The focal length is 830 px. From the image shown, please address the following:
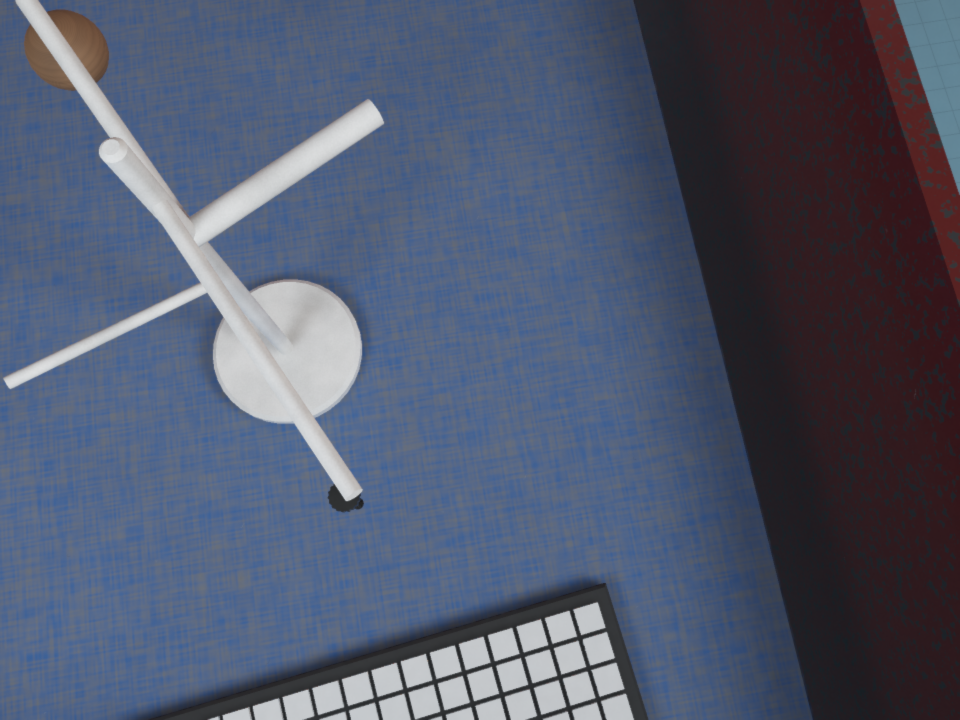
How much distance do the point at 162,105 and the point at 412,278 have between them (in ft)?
0.785

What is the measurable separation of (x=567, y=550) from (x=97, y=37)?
41.0 centimetres

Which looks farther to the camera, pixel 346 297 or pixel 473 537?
pixel 346 297

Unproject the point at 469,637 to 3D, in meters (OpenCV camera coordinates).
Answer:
(-0.007, 0.177, 0.530)

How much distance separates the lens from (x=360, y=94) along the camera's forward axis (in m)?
0.640

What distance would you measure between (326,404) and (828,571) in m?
0.424

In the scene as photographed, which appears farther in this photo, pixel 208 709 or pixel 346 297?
pixel 346 297

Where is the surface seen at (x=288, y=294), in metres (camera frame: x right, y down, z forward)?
(-0.135, -0.046, 0.586)

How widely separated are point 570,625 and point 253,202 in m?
0.325

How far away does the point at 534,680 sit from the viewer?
521mm

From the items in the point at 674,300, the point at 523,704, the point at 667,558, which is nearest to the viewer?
the point at 523,704

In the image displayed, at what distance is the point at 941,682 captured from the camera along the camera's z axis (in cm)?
52.9

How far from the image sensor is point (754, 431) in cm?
78.7

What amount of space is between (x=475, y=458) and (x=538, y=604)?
10.5 centimetres

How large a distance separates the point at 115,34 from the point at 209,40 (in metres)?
0.074

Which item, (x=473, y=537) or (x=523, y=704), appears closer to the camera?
(x=523, y=704)

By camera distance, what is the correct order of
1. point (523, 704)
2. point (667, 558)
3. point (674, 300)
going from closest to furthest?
point (523, 704)
point (667, 558)
point (674, 300)

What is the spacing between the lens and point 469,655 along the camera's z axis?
52.4 cm

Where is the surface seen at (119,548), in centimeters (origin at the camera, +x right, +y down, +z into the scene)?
(-24.1, 12.6, 55.7)

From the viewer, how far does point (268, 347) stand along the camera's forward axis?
0.576 metres

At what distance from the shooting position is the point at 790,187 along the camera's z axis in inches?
24.68

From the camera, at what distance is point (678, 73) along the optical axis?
2.738ft

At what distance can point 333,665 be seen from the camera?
52.7 centimetres
